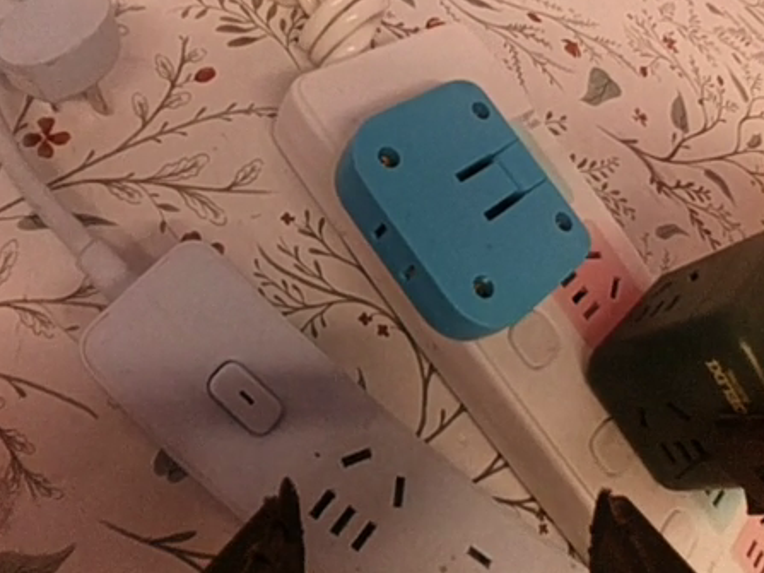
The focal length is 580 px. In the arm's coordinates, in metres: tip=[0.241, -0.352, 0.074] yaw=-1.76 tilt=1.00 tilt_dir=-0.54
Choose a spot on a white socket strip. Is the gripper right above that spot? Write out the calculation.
White socket strip: pixel (517, 378)
Going straight down, the gripper lands at: (367, 517)
Gap right in the image ≈ 0.043 m
Gap up in the image ≈ 0.038 m
Image right, in the arm's axes = (cos(yaw), sin(yaw)) = (cos(-1.76), sin(-1.76)) = (-0.188, -0.982)
Image up, in the arm's axes = (-sin(yaw), cos(yaw)) = (0.982, -0.188)
Move = gap right × image right + gap up × image up = 0.043 × (-0.188, -0.982) + 0.038 × (0.982, -0.188) = (0.029, -0.049) m
Goal = tip + move = (0.241, -0.352) + (0.029, -0.049) = (0.270, -0.401) m
Length of the move = √(0.029² + (-0.049)²) = 0.057 m
Lined up (within 0.02 m)? 0.057 ≥ 0.02, so no
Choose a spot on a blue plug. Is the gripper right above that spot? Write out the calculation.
Blue plug: pixel (441, 187)
Going straight down, the gripper lands at: (367, 517)
Gap right in the image ≈ 0.009 m
Gap up in the image ≈ 0.080 m
Image right, in the arm's axes = (cos(yaw), sin(yaw)) = (cos(-1.76), sin(-1.76)) = (-0.188, -0.982)
Image up, in the arm's axes = (-sin(yaw), cos(yaw)) = (0.982, -0.188)
Move = gap right × image right + gap up × image up = 0.009 × (-0.188, -0.982) + 0.080 × (0.982, -0.188) = (0.077, -0.024) m
Goal = tip + move = (0.241, -0.352) + (0.077, -0.024) = (0.318, -0.376) m
Length of the move = √(0.077² + (-0.024)²) = 0.081 m
Lined up (within 0.02 m)? 0.081 ≥ 0.02, so no
